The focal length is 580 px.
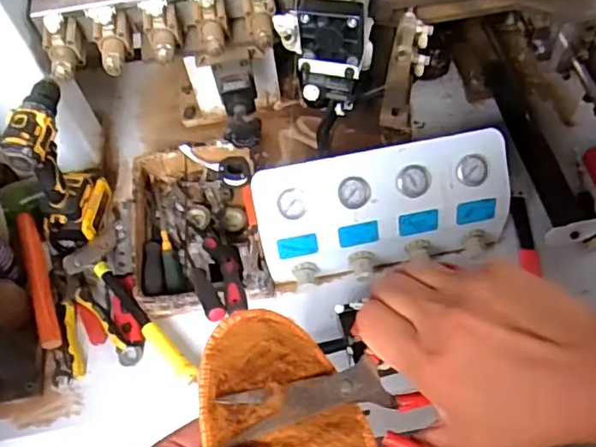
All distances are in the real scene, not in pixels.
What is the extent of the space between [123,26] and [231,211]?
337 mm

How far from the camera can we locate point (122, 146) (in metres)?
1.149

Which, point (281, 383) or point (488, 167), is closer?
point (281, 383)

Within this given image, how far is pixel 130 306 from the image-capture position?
947mm

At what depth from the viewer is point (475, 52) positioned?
1153 mm

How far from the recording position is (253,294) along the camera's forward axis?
929 millimetres

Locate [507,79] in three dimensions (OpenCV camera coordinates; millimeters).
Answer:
(379, -260, 1045)

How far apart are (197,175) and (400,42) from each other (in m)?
0.449

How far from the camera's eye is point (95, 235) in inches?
40.58

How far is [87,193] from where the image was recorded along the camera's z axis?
101.7cm

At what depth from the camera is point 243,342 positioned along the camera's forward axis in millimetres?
319

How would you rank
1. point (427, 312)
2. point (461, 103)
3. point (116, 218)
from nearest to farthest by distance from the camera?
point (427, 312) < point (116, 218) < point (461, 103)

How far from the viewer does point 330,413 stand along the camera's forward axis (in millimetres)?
298

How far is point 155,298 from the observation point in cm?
89.8

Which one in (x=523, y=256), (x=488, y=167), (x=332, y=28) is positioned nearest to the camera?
(x=332, y=28)

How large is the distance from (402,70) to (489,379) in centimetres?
56.9

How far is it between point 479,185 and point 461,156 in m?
0.053

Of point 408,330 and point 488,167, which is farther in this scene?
point 488,167

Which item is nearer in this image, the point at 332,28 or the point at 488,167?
the point at 332,28

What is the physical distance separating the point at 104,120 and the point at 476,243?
0.776 meters

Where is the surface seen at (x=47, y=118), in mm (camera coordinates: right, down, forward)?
(-369, -154, 869)

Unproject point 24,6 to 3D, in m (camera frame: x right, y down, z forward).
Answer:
(-0.403, -0.319, 0.879)

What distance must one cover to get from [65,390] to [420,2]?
78.4cm
